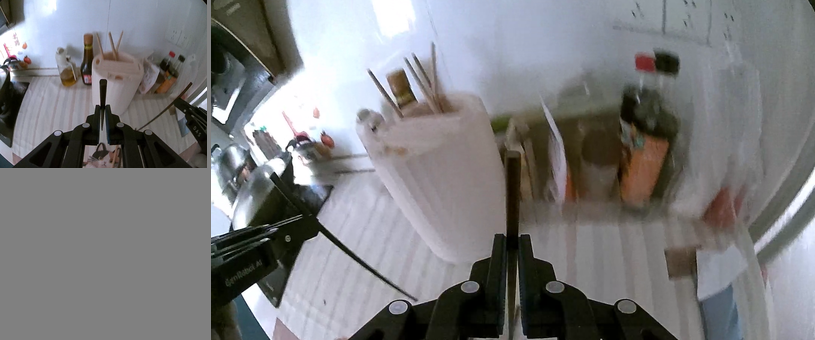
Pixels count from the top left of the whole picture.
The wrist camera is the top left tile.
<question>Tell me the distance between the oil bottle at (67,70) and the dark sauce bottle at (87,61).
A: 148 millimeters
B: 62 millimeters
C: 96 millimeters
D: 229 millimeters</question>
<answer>C</answer>
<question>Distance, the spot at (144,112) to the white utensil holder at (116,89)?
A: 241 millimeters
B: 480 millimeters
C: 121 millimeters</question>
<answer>A</answer>
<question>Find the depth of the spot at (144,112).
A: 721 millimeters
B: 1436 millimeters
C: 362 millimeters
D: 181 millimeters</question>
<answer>C</answer>
